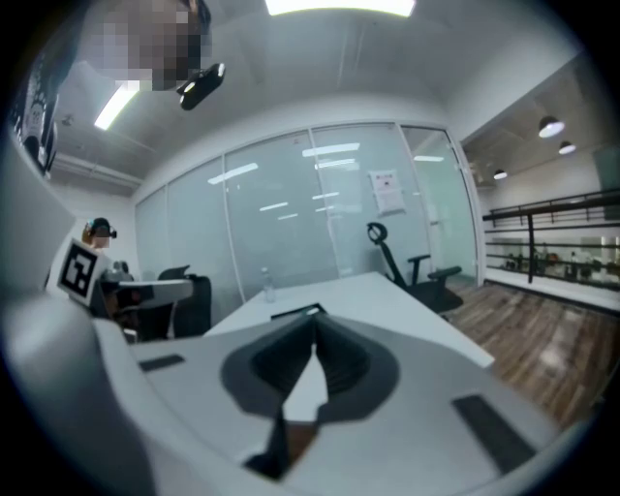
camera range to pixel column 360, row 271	143.0 cm.
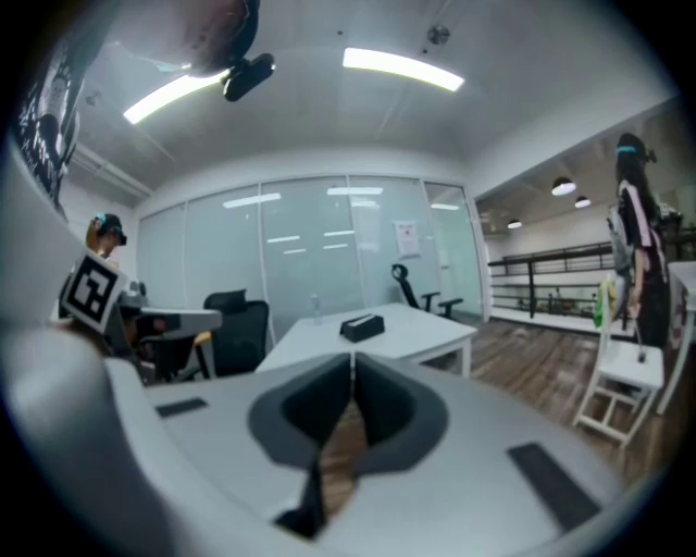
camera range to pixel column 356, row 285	187.4 cm.
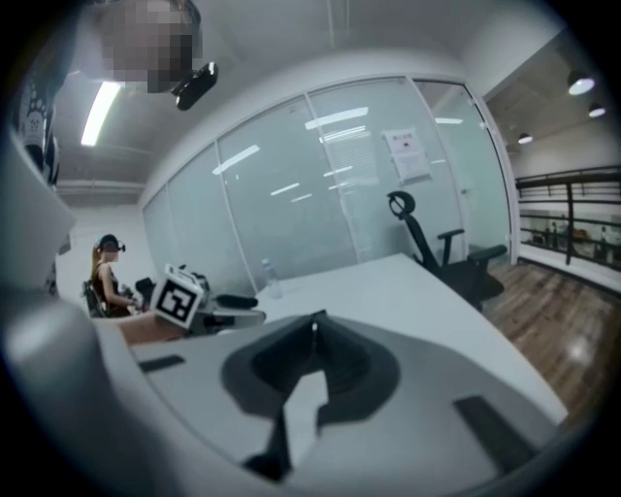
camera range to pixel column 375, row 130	102.1 cm.
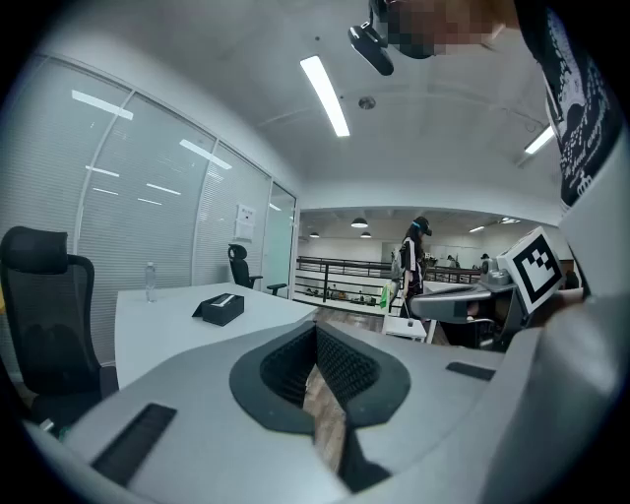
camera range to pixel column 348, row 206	277.0 cm.
